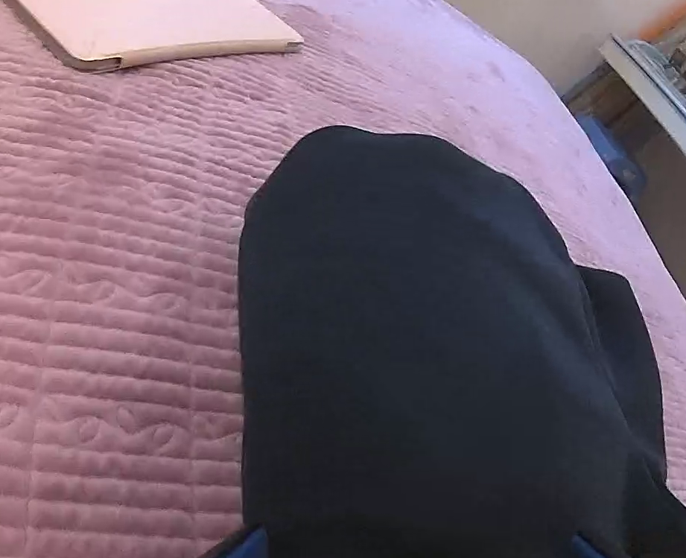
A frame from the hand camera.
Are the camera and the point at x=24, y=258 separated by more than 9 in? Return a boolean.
false
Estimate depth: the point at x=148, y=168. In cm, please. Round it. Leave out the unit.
25
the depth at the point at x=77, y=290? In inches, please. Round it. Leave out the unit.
7
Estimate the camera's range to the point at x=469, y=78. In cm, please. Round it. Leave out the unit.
68
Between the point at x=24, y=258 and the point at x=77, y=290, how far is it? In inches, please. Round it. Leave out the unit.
1
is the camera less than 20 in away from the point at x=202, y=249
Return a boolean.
true
